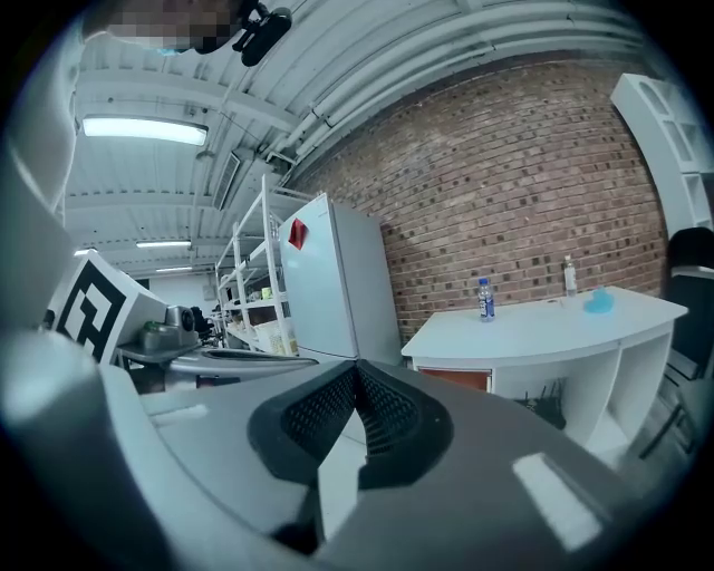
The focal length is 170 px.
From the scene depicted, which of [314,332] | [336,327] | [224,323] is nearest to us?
[336,327]

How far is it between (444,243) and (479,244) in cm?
21.2

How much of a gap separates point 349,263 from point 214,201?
8.433 feet

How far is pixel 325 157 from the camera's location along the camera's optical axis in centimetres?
155.5

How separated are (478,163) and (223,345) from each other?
13.412 feet

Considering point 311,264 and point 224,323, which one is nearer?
point 311,264

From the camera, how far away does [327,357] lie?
0.859m

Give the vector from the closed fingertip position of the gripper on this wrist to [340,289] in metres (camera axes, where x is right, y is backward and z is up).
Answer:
(-0.072, -0.654, 0.002)

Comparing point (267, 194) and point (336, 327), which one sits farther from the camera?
point (267, 194)

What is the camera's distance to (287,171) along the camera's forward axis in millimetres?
1765

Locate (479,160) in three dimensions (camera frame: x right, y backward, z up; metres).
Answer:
(0.750, -0.785, 0.734)

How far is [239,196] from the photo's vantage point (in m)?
1.942

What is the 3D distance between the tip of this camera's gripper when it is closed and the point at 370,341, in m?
0.836

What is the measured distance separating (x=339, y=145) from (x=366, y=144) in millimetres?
346

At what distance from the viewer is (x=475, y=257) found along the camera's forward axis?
0.889 metres

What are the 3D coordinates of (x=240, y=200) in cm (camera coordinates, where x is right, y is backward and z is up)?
(-169.6, -201.5, 112.5)

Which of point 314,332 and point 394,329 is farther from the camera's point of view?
point 394,329

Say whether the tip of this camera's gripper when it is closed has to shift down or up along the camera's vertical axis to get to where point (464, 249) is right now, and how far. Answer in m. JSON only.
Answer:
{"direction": "up", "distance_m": 0.230}

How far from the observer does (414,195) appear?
1.075 metres

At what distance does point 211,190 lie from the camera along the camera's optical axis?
6.232 feet

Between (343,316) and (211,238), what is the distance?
458.5 cm

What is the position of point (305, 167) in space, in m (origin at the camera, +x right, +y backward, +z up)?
(-0.639, -1.772, 1.329)

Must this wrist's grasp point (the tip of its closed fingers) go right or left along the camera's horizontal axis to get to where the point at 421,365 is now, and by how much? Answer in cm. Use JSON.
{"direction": "right", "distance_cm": 26.1}

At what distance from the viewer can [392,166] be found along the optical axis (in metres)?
1.141

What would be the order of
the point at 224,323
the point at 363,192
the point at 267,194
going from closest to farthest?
the point at 267,194 < the point at 363,192 < the point at 224,323

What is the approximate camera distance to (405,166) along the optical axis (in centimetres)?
108.0

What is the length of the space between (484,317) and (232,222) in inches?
166.74
